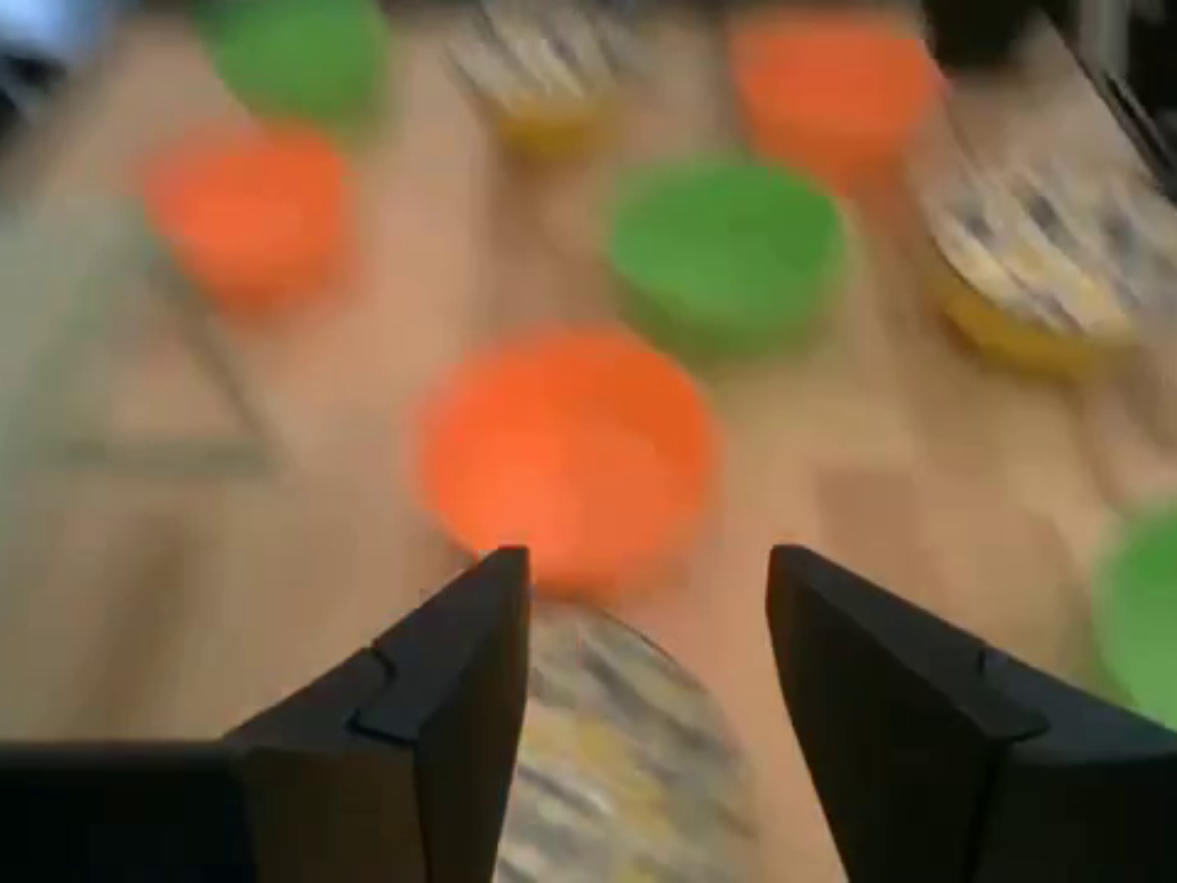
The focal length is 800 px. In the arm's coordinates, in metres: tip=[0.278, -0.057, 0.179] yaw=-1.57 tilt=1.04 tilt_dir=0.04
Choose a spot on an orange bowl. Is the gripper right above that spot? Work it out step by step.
Orange bowl: at (570, 459)
Spot straight below the gripper: (654, 878)
Error right in the picture: about -0.028 m
Error up in the picture: about 0.165 m
Picture right, in the arm's axes = (cos(yaw), sin(yaw)) = (cos(-1.57), sin(-1.57)) = (0.001, -1.000)
Picture up, in the arm's axes = (-sin(yaw), cos(yaw)) = (1.000, 0.001)
Move = error right * picture right + error up * picture up = -0.028 * (0.001, -1.000) + 0.165 * (1.000, 0.001) = (0.165, 0.028) m
New position = tip + move = (0.278, -0.057) + (0.165, 0.028) = (0.443, -0.029) m
Distance to move = sqrt(0.165^2 + 0.028^2) = 0.167 m
Lined up (within 0.02 m)? 0.167 >= 0.02, so no
